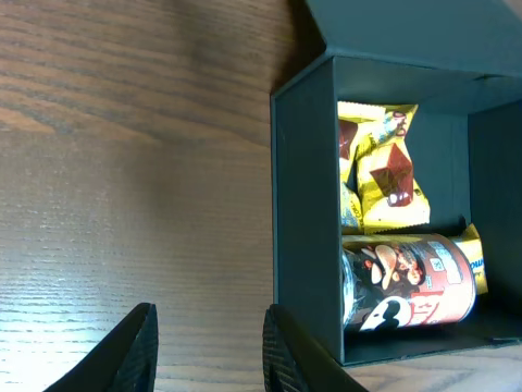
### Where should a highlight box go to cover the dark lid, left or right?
right

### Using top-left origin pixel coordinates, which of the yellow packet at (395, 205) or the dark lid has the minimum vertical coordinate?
the dark lid

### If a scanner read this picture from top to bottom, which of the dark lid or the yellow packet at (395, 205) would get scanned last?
the yellow packet

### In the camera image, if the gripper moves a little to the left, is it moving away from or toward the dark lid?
away from

